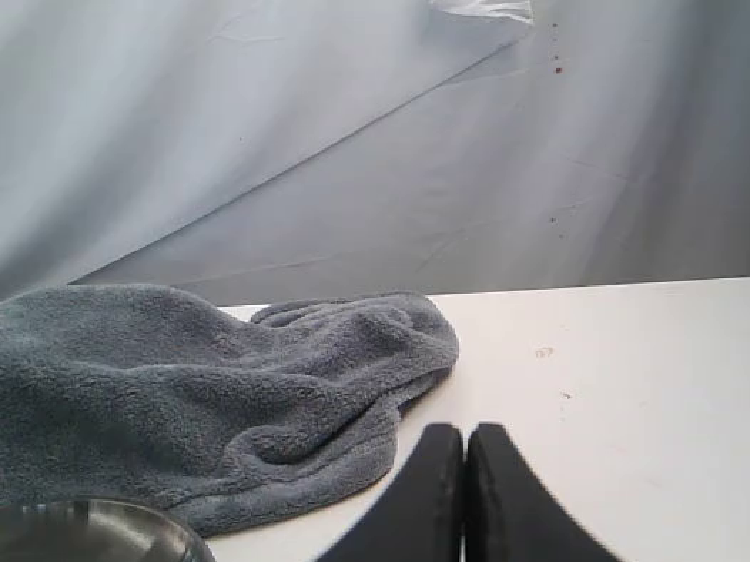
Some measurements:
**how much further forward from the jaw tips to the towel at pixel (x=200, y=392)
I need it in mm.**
316 millimetres

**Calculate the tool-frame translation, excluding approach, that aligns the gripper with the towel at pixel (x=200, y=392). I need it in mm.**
left: 165 millimetres; down: 136 millimetres

